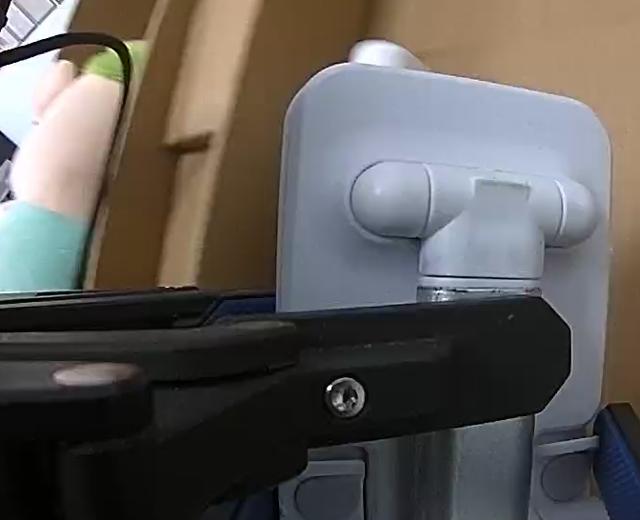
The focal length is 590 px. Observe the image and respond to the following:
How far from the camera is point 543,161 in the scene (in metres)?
0.105

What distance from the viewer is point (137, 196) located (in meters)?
0.245

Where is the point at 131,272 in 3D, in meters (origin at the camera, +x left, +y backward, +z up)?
(0.081, -0.243, -0.005)

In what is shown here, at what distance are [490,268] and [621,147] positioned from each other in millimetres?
91

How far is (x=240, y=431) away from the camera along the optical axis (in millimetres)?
65

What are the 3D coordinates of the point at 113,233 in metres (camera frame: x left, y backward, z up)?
(0.088, -0.238, 0.011)

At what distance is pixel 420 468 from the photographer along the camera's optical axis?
0.102m

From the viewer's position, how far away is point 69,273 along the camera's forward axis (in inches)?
9.26

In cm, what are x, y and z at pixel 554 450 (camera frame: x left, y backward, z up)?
(-4.6, -10.6, -3.9)

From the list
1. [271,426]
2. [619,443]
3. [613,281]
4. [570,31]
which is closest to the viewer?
[271,426]

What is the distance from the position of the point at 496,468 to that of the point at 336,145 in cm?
6.4

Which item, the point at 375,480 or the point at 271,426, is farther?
the point at 375,480

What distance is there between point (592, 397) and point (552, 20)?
134 millimetres

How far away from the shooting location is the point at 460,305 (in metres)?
0.084

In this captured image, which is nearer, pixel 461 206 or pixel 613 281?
pixel 461 206

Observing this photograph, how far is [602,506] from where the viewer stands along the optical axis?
0.346 ft

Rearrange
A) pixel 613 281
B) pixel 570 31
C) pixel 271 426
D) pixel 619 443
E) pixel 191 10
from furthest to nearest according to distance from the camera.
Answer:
1. pixel 191 10
2. pixel 570 31
3. pixel 613 281
4. pixel 619 443
5. pixel 271 426

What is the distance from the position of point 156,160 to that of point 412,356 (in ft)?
0.654

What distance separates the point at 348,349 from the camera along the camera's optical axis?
78mm

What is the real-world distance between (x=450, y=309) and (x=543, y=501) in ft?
0.180

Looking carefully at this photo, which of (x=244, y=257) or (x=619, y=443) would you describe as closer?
(x=619, y=443)

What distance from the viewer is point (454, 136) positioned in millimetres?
101

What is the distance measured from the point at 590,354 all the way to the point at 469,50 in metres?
0.134
